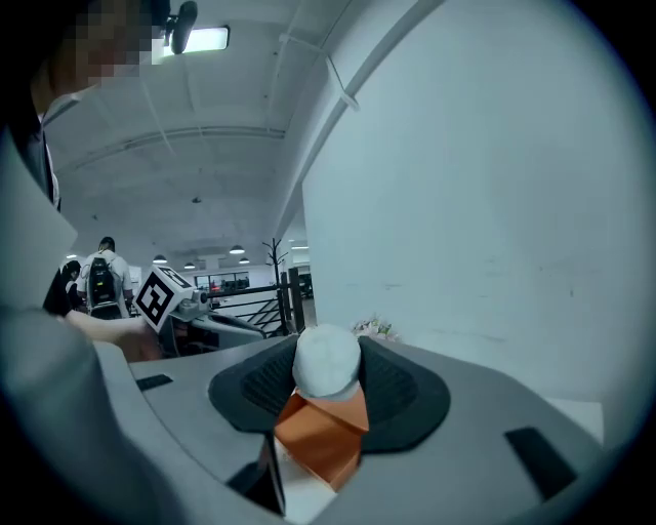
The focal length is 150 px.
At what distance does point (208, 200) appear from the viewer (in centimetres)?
361.3

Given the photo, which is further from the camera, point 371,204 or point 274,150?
point 274,150

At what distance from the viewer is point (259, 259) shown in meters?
5.734

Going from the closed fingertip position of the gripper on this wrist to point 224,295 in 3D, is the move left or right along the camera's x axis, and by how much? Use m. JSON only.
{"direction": "left", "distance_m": 1.632}

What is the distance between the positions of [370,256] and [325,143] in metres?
1.002

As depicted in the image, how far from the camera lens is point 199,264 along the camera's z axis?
5291 mm

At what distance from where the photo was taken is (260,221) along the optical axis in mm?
5346

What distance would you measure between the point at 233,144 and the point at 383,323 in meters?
3.449

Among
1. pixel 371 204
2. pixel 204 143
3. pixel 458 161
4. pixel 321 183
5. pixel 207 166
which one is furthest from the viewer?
pixel 207 166

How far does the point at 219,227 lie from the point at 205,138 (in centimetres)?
396.6

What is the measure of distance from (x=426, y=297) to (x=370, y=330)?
22.6 cm

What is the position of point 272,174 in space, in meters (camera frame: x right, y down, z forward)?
(-1.378, -2.066, 3.297)

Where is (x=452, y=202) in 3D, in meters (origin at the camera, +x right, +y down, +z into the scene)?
(0.359, -0.170, 0.364)

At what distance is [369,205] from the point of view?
699 millimetres

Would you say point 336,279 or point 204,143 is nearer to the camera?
point 336,279

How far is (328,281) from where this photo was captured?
1.189 m

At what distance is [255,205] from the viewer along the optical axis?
14.812ft

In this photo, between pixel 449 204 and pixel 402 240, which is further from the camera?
pixel 402 240

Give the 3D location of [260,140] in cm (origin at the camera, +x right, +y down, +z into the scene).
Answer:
(-125.0, -218.3, 225.2)

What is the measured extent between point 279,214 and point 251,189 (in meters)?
1.843

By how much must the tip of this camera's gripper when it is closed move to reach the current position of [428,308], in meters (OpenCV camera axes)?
(0.344, 0.108, 0.351)

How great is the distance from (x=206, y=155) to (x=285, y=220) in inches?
83.28

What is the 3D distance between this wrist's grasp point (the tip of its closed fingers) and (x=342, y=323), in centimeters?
99.4

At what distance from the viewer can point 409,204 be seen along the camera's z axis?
1.648 feet

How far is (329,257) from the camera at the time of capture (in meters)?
1.136

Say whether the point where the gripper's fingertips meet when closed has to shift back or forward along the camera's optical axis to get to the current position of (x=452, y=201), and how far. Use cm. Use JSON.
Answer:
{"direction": "forward", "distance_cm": 25.6}

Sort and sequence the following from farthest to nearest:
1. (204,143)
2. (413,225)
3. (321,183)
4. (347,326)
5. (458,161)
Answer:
1. (204,143)
2. (321,183)
3. (347,326)
4. (413,225)
5. (458,161)
